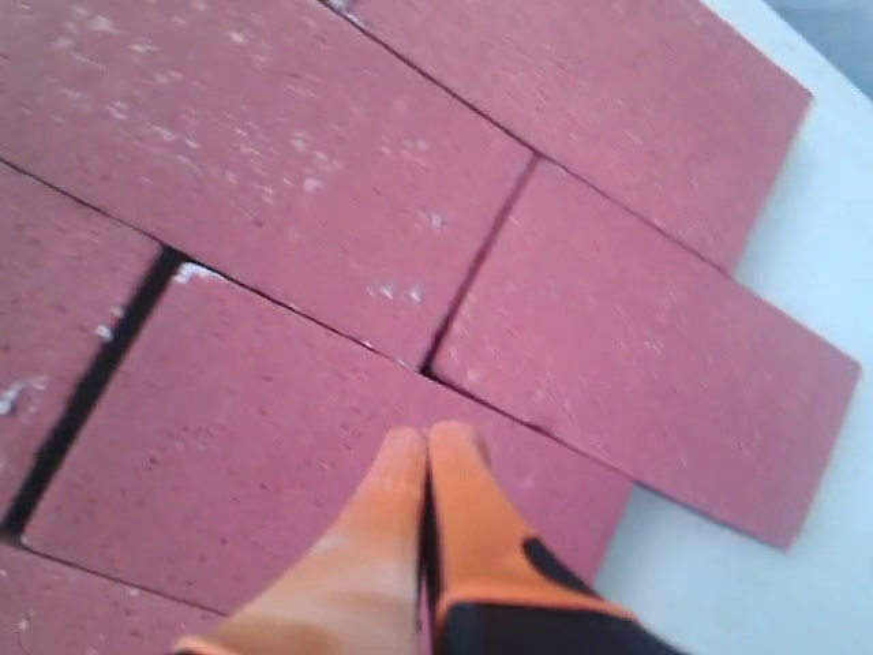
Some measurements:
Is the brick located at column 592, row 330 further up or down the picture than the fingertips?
up
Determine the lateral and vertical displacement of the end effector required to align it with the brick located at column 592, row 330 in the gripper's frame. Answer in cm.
right 7.5 cm / down 5.0 cm
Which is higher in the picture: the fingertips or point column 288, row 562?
the fingertips
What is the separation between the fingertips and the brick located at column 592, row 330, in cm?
about 20.5 cm
